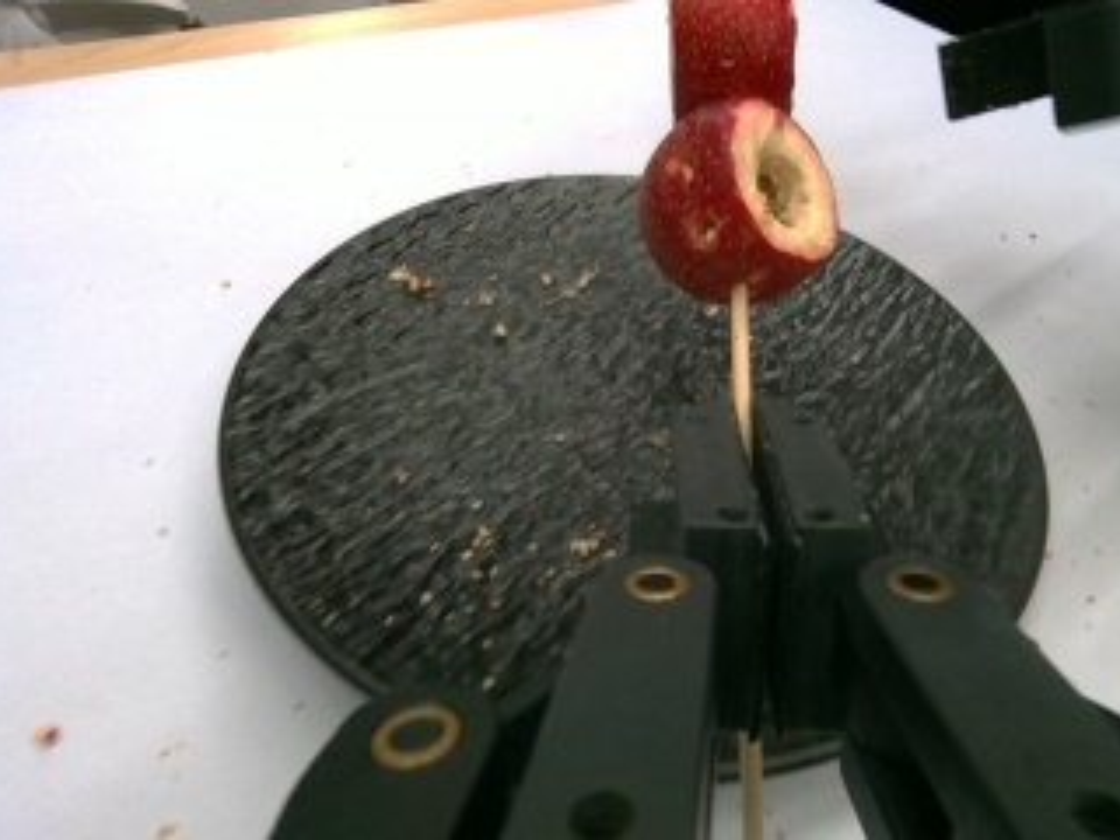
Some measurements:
### Set the gripper width for the red cored fruit located at column 740, row 218: how wide is it in millimetres? No need to be exact.
27

### Checking: how far is the red cored fruit located at column 740, row 218 from my camera right now in millimetres? No need to be exact.
96

### Checking: how far is the black plate located at column 446, row 414 from my camera right now in millimetres? No need to be exact.
198

### How far do you reckon the black plate located at column 446, row 414 is from the red cored fruit located at column 740, row 218 in millimetres? No need to be exact.
124

